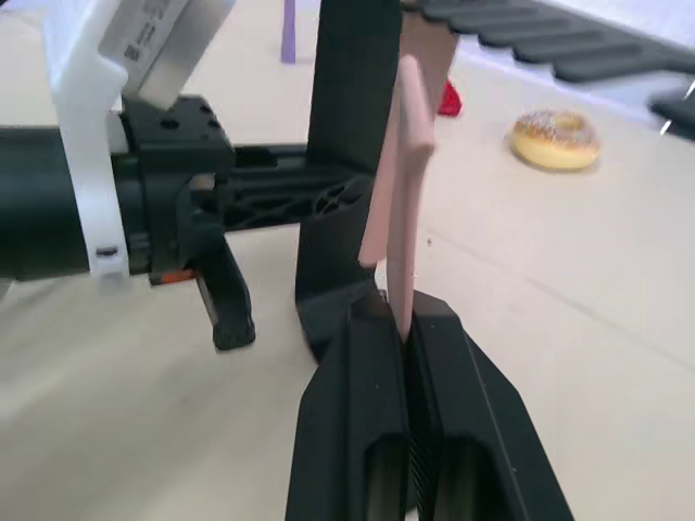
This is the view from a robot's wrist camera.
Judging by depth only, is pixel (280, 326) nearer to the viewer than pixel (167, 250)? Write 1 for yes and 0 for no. 0
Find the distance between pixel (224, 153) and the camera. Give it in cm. 13.0 cm
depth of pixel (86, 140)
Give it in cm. 10.0 cm
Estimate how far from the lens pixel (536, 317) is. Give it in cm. 25.9 cm
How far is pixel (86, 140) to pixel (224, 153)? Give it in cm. 3.9 cm
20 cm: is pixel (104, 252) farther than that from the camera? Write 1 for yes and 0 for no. 0
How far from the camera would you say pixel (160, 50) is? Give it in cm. 9.6 cm
